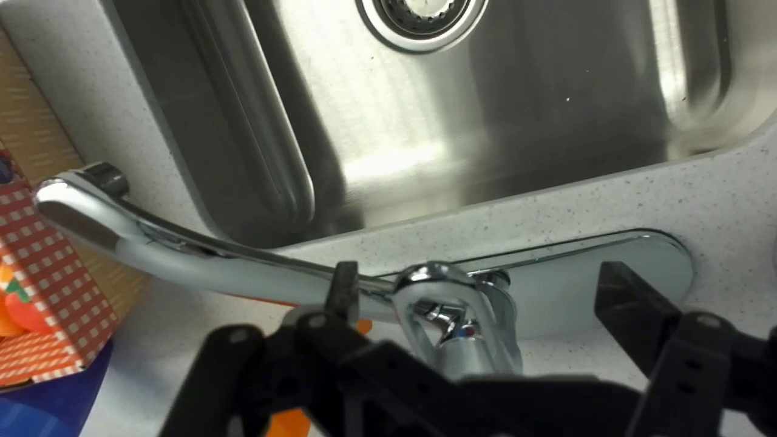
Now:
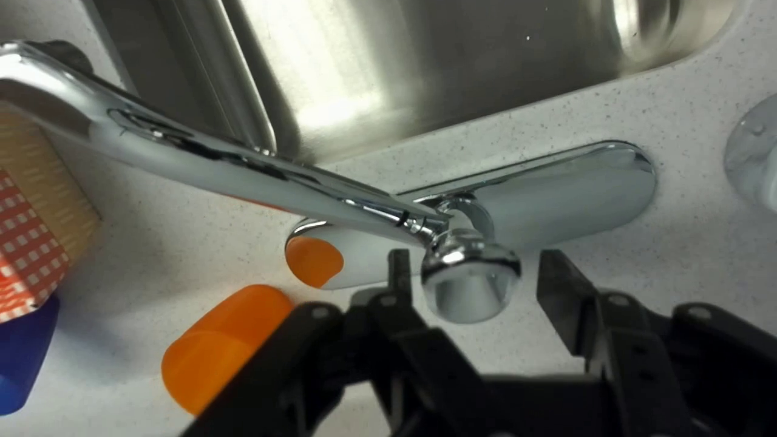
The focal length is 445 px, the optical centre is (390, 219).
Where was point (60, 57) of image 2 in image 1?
[99, 180]
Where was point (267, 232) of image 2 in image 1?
hidden
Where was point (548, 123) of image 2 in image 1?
[575, 208]
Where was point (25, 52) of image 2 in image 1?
[70, 183]
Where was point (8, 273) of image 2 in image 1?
[62, 337]
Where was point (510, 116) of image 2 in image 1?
[535, 200]
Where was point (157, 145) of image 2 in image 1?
[178, 256]
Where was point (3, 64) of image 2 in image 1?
[53, 189]
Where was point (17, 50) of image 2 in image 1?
[64, 181]
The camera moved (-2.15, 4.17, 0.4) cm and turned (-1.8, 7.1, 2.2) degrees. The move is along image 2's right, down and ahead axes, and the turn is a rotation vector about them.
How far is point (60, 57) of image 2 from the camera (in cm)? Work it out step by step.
In image 1: (99, 180)
Lens distortion: small
With the camera's turn undone = (99, 180) rotated by (1.8, -7.1, -2.2) degrees = (10, 175)
Parallax in y = 175 - 57 = 118 px
Pixels from centre = 175 - 219 = -44 px
Depth = (focal length · move down - pixels from centre · move ahead) / parallax = (445 · 4.17 - (-44) · 0.4) / 118 = (1855.65 - (-17.6)) / 118 = 1873.25 / 118 = 15.9 cm
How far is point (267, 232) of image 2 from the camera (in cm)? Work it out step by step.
In image 1: hidden, so can't triangulate
Depth ≈ 32.7 cm
